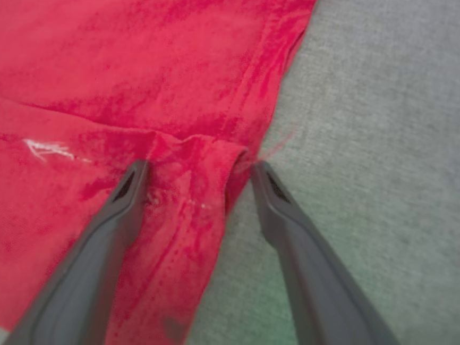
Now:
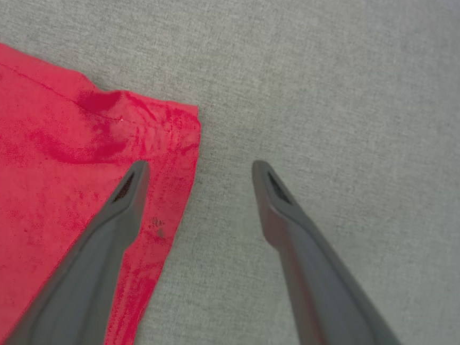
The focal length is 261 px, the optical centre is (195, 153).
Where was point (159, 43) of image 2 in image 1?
[328, 45]
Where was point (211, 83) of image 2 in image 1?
[403, 96]
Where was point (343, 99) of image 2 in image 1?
out of view
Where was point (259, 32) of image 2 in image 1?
[456, 40]
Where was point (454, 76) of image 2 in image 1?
out of view
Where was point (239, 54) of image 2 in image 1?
[436, 63]
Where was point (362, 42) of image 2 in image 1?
out of view
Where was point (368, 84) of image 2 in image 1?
out of view
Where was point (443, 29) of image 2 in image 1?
out of view
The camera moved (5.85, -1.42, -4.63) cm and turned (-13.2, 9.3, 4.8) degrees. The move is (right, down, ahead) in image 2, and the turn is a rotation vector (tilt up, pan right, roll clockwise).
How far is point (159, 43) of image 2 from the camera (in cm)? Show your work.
Same point in image 1: (328, 45)
Lens distortion: small
Without the rotation = (328, 45) rotated by (13.2, -9.3, -4.8) degrees = (280, -34)
Shift in x = 280 - 159 = 121 px
Pixels from centre = 280 - 195 = 85 px
Depth = (focal length * move right - pixels from centre * move ahead) / shift = (261 * 5.85 - 85 * (-4.63)) / 121 = (1526.85 - (-393.55)) / 121 = 1920.4 / 121 = 15.9 cm
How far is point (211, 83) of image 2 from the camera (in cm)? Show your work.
Same point in image 1: (403, 96)
Lens distortion: too large to triangulate
Depth by eye ~ 15.9 cm
